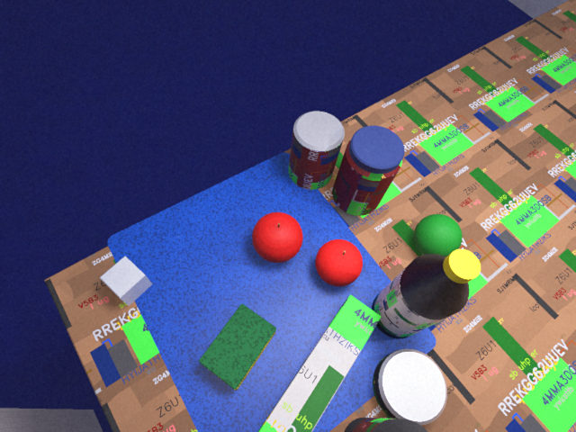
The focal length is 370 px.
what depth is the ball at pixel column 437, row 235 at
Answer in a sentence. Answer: The estimated depth of the ball at pixel column 437, row 235 from the camera is 0.518 meters.
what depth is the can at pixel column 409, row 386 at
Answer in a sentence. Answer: The estimated depth of the can at pixel column 409, row 386 from the camera is 0.448 meters.
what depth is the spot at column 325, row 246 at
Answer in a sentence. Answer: The estimated depth of the spot at column 325, row 246 from the camera is 0.511 meters.
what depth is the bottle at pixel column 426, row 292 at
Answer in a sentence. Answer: The estimated depth of the bottle at pixel column 426, row 292 from the camera is 0.381 meters.
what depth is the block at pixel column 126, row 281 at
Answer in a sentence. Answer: The estimated depth of the block at pixel column 126, row 281 from the camera is 0.477 meters.
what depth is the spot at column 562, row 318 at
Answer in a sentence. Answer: The estimated depth of the spot at column 562, row 318 from the camera is 0.539 meters.
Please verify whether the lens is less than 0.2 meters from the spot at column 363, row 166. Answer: no
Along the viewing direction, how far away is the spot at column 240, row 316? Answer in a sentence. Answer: In this image, the depth of the spot at column 240, row 316 is roughly 0.476 meters.
